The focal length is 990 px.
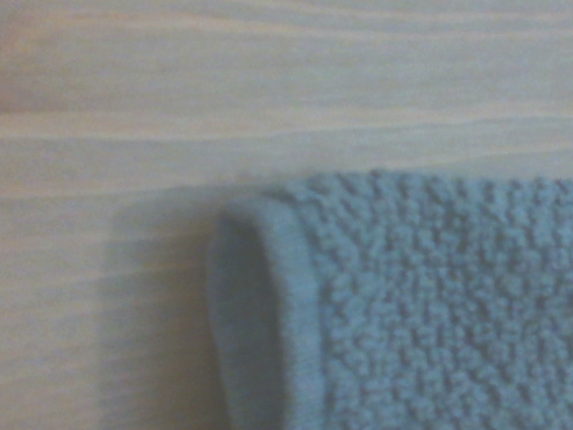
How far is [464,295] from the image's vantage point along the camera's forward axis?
0.150 metres

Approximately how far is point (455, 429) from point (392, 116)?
0.058 m

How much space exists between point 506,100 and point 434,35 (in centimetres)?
2.0

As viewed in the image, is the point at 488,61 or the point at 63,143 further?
the point at 488,61

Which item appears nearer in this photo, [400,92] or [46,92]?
[46,92]

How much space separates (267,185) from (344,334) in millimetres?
31

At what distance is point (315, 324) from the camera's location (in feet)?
0.446

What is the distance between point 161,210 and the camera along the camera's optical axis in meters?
0.146

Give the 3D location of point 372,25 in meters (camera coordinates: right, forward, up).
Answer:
(0.015, 0.174, 0.033)

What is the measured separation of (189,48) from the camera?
0.502 ft

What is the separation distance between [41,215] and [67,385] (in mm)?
24

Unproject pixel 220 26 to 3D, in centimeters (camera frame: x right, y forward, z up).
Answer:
(-1.0, 15.7, 2.9)

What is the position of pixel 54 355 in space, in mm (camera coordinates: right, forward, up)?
(-31, 135, -19)

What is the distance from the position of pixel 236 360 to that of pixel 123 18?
0.053 meters

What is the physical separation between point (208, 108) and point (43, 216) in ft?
0.104

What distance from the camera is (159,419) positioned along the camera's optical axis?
0.142m

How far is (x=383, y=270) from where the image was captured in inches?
5.69

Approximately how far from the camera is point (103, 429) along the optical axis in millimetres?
137

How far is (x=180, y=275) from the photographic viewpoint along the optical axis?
0.482 ft

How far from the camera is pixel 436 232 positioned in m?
0.151

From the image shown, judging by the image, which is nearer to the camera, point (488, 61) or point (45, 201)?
point (45, 201)
